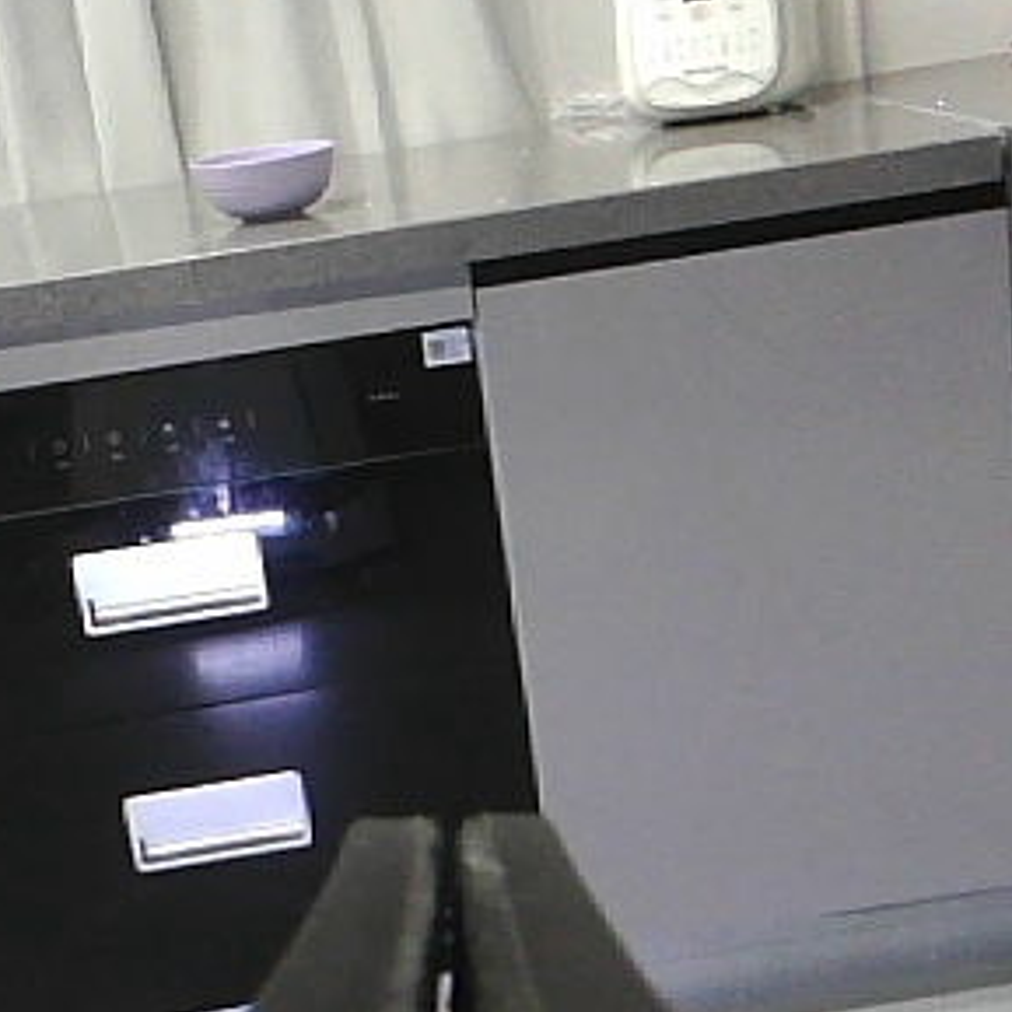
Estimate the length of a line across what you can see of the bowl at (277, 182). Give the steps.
Physical span ~ 11.3 cm
Edge pixels: (202, 191), (331, 176)
Span in the image = sqrt((331 - 202)**2 + (191 - 176)**2) = 130 px
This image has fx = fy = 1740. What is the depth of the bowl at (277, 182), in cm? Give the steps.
Depth = focal length * physical span / span in the image = 1740 * 11.3 / 130 = 151.2 cm
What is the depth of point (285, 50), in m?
1.979
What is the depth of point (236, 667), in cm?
154.6
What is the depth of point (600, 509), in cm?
151.9
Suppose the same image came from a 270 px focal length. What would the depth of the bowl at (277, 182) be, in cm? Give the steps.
Depth = focal length * physical span / span in the image = 270 * 11.3 / 130 = 23.5 cm
